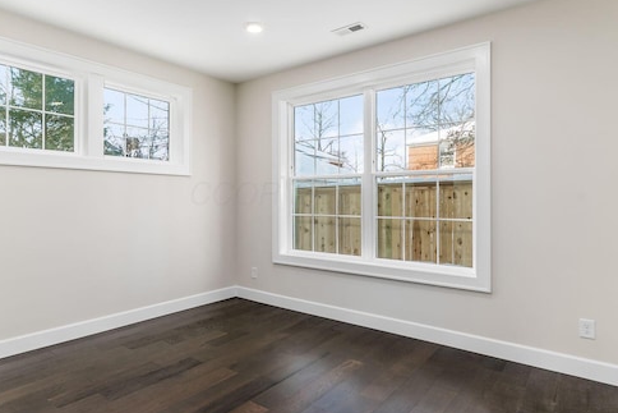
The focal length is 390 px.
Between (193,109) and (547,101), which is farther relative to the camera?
(193,109)

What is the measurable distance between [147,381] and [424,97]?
319cm

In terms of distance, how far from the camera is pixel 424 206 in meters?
3.62

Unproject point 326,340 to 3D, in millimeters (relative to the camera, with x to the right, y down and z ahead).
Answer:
(132, 1144, 3419)

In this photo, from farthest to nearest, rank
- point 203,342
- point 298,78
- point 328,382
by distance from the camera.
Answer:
1. point 298,78
2. point 203,342
3. point 328,382

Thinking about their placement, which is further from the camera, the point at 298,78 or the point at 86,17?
the point at 298,78

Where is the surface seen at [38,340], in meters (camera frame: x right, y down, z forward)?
(-2.19, 1.09, 3.00)

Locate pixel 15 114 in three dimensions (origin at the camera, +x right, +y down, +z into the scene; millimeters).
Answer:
(-2359, -739, 2893)

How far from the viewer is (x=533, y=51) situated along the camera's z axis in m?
3.00

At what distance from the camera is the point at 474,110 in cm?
333

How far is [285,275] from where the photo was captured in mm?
4400

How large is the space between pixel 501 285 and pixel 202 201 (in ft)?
9.95

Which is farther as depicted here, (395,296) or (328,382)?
(395,296)

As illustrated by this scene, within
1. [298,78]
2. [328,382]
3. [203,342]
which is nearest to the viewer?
[328,382]

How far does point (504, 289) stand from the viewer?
315cm

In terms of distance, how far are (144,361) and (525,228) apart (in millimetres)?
3005

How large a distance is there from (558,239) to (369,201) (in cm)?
151

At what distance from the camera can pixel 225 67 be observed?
4151 mm

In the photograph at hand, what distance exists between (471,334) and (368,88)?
92.0 inches

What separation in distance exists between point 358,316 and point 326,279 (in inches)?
19.1

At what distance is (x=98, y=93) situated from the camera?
337 cm

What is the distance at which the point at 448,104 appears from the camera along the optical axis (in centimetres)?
350

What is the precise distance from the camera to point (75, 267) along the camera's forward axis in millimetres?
3245
